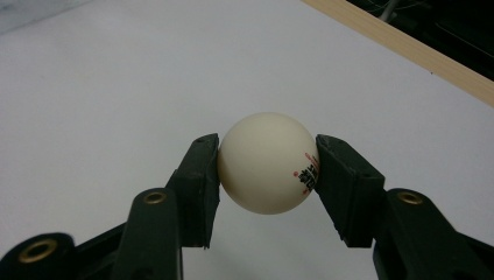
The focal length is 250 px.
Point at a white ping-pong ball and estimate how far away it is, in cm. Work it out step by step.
Pixel: (268, 161)
Edge pixels: (269, 112), (269, 214)
Apparent size = 214 - 112 = 102 px
Physical size ~ 3.5 cm
Distance = focal length * physical size / apparent size = 250 * 3.5 / 102 = 8.6 cm
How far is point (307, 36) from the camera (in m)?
0.297
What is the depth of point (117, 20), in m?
0.275
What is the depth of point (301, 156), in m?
0.082
